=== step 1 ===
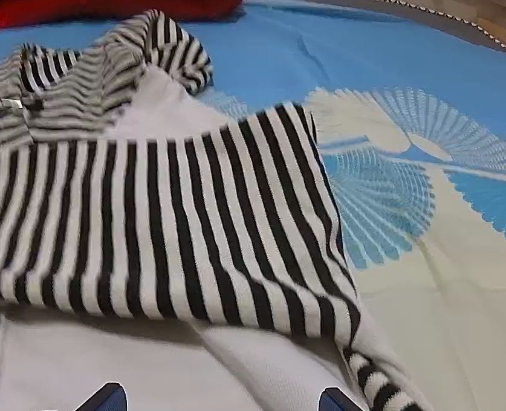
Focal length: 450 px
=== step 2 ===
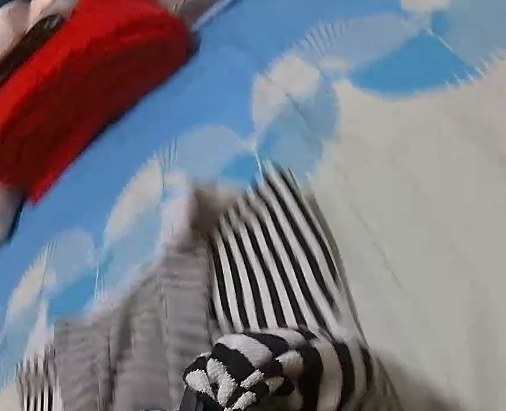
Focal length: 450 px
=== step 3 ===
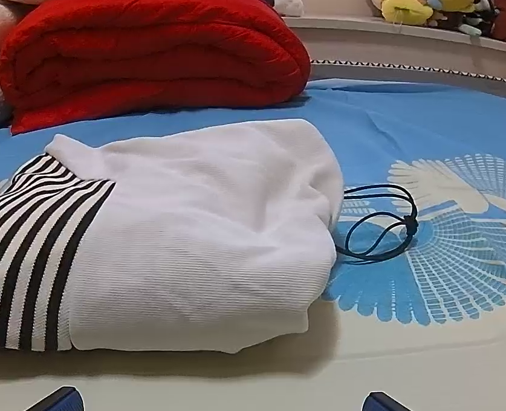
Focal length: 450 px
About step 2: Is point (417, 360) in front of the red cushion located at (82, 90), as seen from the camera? yes
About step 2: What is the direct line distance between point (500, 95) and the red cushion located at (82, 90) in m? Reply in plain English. Between point (500, 95) and the red cushion located at (82, 90), the distance is 0.823 m.
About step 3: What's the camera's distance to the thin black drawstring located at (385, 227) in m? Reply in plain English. The thin black drawstring located at (385, 227) sits 0.405 m from the camera.
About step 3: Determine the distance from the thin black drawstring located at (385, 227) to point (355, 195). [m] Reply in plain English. The real-world distance between the thin black drawstring located at (385, 227) and point (355, 195) is approximately 0.072 m.
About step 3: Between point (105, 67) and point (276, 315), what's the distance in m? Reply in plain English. From point (105, 67) to point (276, 315) it is 0.659 m.
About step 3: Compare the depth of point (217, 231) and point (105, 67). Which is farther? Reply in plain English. Ranking point (217, 231) and point (105, 67) by depth, the farther comes out as point (105, 67).
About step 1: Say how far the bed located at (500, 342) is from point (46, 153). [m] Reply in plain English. The Euclidean distance from the bed located at (500, 342) to point (46, 153) measures 0.350 m.
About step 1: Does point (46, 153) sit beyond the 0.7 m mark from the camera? no
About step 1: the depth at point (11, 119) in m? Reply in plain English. The depth of point (11, 119) is 0.368 m.
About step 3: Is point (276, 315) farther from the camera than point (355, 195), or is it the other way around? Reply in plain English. From the camera's viewpoint, the farther of point (276, 315) and point (355, 195) is point (355, 195).
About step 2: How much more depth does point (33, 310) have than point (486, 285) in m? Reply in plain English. The difference in camera distance, point (33, 310) minus point (486, 285), is 0.417 m.
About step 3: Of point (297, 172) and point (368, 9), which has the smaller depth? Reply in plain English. Of point (297, 172) and point (368, 9), the shallower in depth is point (297, 172).
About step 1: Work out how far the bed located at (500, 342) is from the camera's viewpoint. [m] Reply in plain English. The bed located at (500, 342) sits 0.252 m from the camera.
